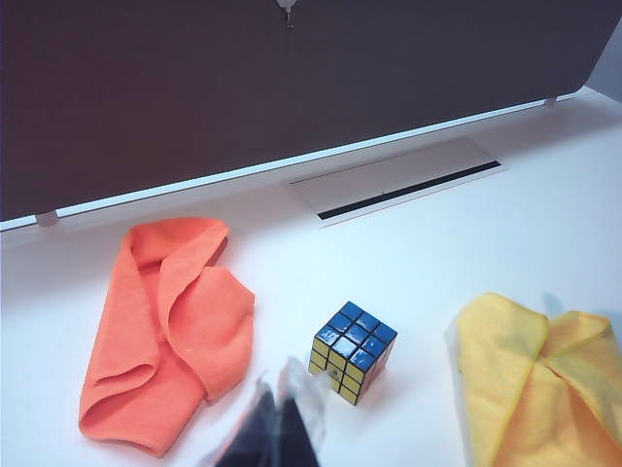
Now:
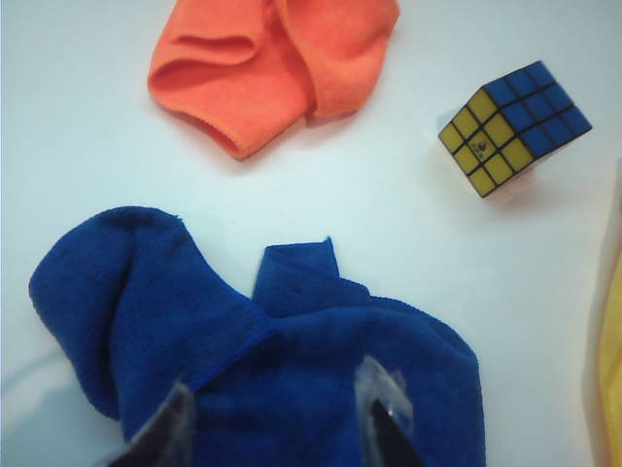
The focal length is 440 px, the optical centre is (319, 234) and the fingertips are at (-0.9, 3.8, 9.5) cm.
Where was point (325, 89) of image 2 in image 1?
[210, 378]
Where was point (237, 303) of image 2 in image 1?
out of view
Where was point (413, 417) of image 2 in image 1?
out of view
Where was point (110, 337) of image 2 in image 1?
out of view
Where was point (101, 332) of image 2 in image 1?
out of view
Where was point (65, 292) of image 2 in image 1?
out of view
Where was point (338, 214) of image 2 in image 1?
out of view
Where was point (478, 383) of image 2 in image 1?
out of view
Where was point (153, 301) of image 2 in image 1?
out of view
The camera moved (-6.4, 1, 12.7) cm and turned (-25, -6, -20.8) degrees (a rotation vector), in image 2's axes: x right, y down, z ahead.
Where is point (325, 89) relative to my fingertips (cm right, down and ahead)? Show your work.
Match in image 1: (210, 378)
Lens distortion: small
With the camera's turn undone = (210, 378) rotated by (25, 6, 20.8) degrees = (252, 146)
Shift in x = 252 - 325 = -73 px
Pixels from centre = 252 - 319 = -67 px
Depth = (focal length * move right - pixels from centre * move ahead) / shift = (440 * (-6.4) - (-67) * 12.7) / (-73) = (-2816 - (-850.9)) / (-73) = -1965.1 / (-73) = 26.9 cm
Right of the camera = (x - centre x) * depth / focal length = (325 - 319) * 26.9 / 440 = 0.4 cm
Down from the camera = (y - centre y) * depth / focal length = (89 - 234) * 26.9 / 440 = -8.9 cm
Offset = (right, down, depth) - fingertips = (0.4, -8.9, 26.9) - (-0.9, 3.8, 9.5) = (1.3, -12.7, 17.4) cm
Between the fingers? no
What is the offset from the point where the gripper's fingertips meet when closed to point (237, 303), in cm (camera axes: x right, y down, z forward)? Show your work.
Match in image 1: out of view, so can't triangulate
Depth by eye: about 21.8 cm
Right of the camera = (x - centre x) * depth / focal length = (237 - 319) * 21.8 / 440 = -4.1 cm
Down from the camera = (y - centre y) * depth / focal length = (303 - 234) * 21.8 / 440 = 3.4 cm
Offset = (right, down, depth) - fingertips = (-4.1, 3.4, 21.8) - (-0.9, 3.8, 9.5) = (-3.2, -0.4, 12.3) cm
Between the fingers? no
